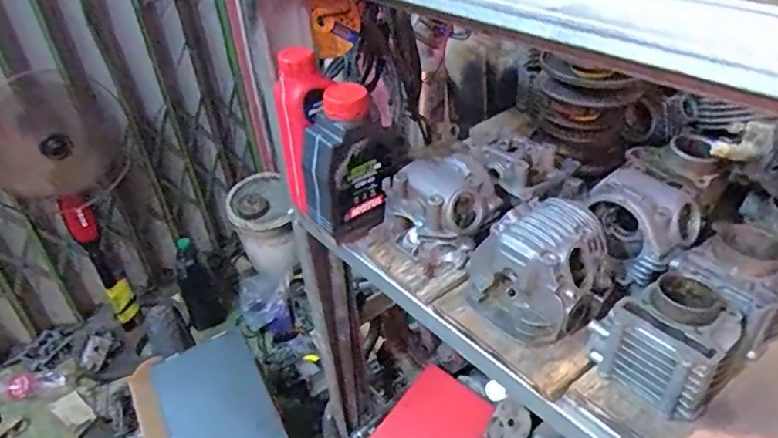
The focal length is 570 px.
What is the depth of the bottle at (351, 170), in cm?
72.7
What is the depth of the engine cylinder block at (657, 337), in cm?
55.3
